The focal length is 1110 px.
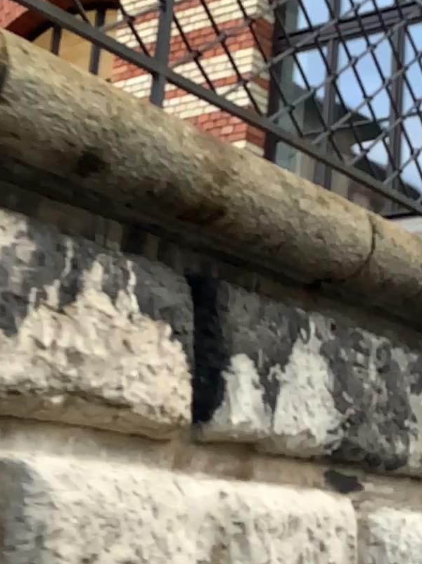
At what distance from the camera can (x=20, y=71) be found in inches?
70.0

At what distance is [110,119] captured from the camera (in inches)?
76.1

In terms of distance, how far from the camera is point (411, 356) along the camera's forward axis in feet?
9.64

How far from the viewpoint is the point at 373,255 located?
2.61 m

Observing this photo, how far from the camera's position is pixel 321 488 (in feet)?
8.32

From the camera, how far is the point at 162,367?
214 cm

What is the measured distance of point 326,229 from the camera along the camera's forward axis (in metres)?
2.44

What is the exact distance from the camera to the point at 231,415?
2319 millimetres

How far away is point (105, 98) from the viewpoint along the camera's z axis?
1.95 meters
